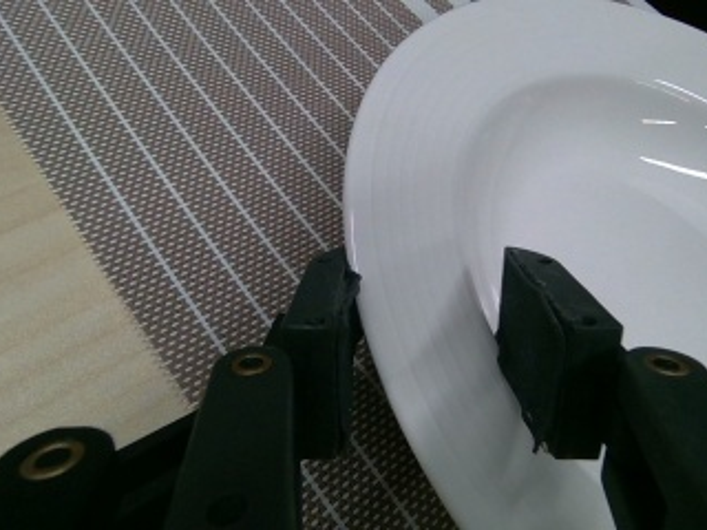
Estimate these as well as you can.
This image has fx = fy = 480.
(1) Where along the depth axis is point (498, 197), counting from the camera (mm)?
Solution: 139mm
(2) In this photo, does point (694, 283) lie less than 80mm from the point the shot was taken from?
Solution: nope
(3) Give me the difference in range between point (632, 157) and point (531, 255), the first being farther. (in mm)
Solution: 77mm
